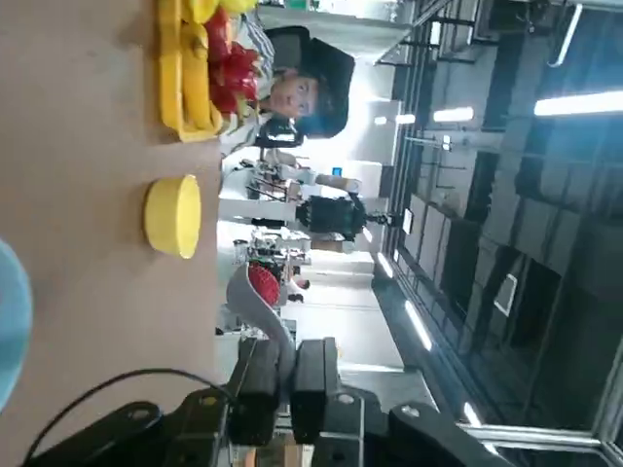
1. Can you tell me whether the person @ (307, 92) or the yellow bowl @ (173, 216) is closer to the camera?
yellow bowl
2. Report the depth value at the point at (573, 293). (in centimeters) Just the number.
341.9
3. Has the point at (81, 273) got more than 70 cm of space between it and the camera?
no
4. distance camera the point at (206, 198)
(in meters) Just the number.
0.805
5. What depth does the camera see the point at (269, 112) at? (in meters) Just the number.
1.496
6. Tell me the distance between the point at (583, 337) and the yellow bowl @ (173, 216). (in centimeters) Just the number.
393.3
